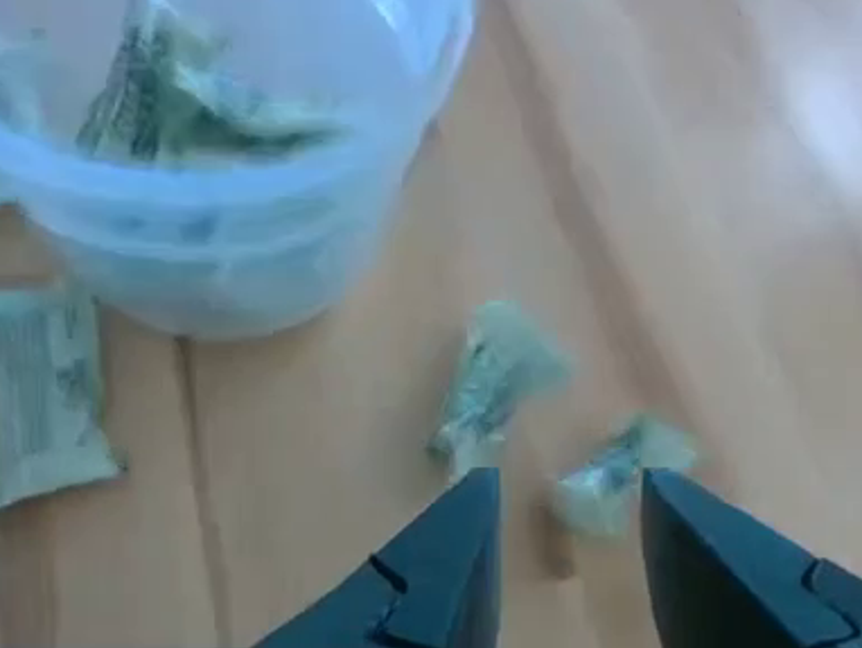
If you covered the half of the photo that doesn't show the translucent white cup, which half would stay visible, left or right?
a: right
b: left
-> b
With the gripper at the image centre, which of its sides is less likely to bump the translucent white cup, right or left?
a: left
b: right
-> b
